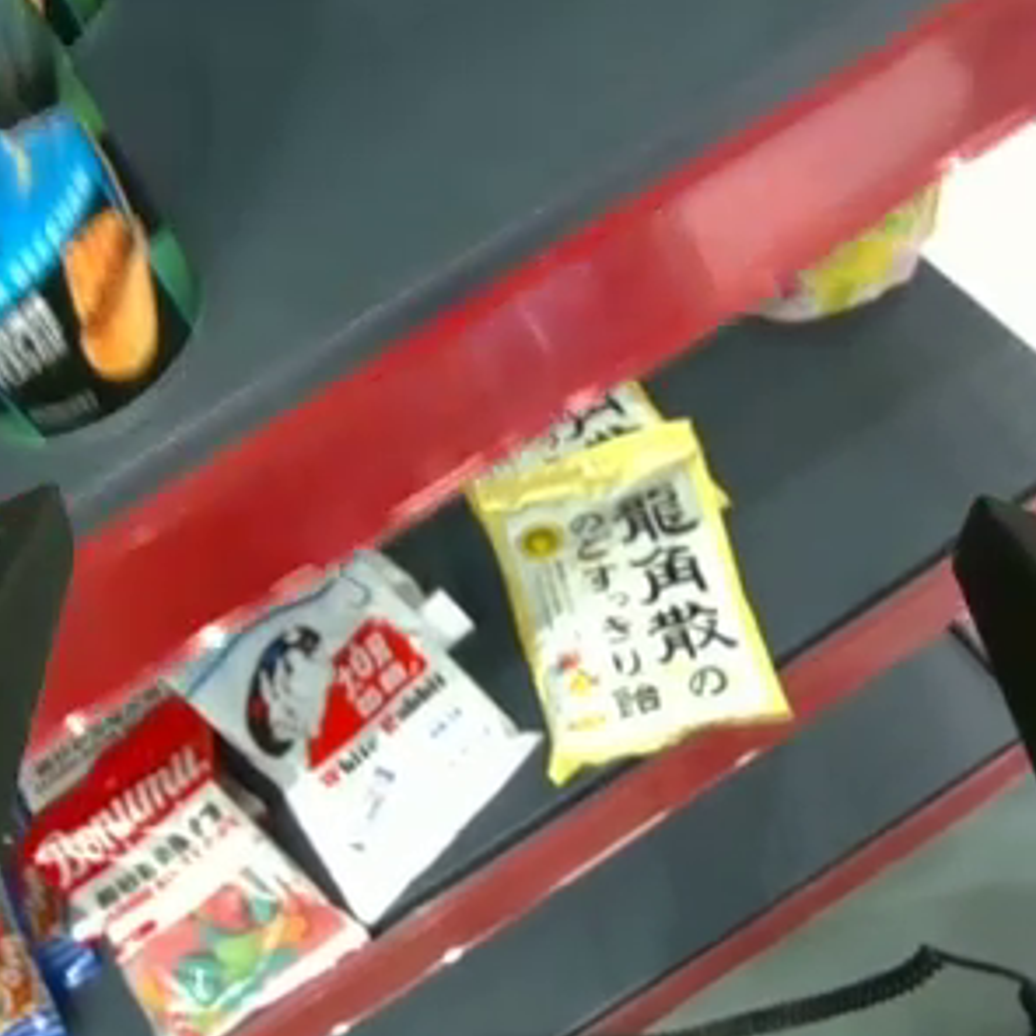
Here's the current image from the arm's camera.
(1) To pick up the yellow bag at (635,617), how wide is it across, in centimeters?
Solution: 12.4 cm wide.
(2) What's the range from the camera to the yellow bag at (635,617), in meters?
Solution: I'd estimate 0.636 m.
